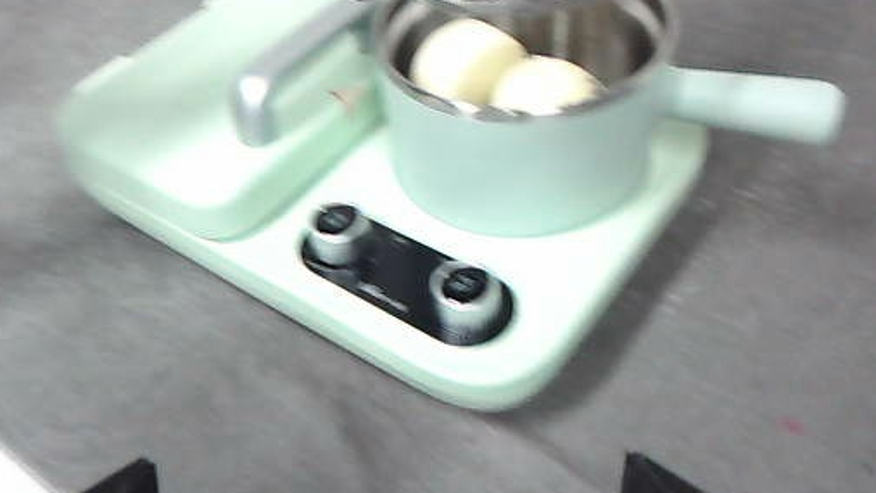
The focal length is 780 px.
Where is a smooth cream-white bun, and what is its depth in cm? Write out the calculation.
Pixel: (465, 56)
Edges: (430, 33), (495, 85)
Apparent size = √((495 - 430)² + (85 - 33)²) = 83 px
Real size ≈ 4.6 cm
Depth = focal length × real size / apparent size = 780 × 4.6 / 83 = 43.2 cm
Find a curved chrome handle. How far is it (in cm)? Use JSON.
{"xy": [258, 85], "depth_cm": 44.1}
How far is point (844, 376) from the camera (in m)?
0.414
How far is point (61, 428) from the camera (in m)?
0.447
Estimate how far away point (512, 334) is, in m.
0.388
